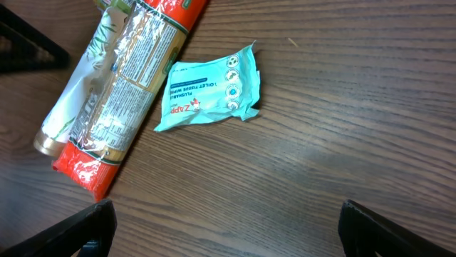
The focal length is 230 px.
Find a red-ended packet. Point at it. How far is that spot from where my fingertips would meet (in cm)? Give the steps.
Where the fingertips would meet: at (225, 212), depth ≈ 9.5 cm
Red-ended packet: at (162, 18), depth ≈ 25.3 cm
Forward = object depth - fingertip depth = 25.3 - 9.5 = 15.8 cm
Right of the fingertips ≈ -7.0 cm
Down from the fingertips ≈ -15.4 cm
Straight-line distance = √(forward² + right² + down²) = √(15.8² + (-7.0)² + (-15.4)²) = 23.1 cm
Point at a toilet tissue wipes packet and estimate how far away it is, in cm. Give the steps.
Position in the image: (212, 88)
Edge pixels: (202, 63), (209, 122)
Apparent size = √((209 - 202)² + (122 - 63)²) = 59 px
Real size ≈ 6.2 cm
Depth = focal length · real size / apparent size = 230 · 6.2 / 59 = 24.2 cm
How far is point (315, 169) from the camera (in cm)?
22.0
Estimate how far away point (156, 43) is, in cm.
25.7
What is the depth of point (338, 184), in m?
0.211
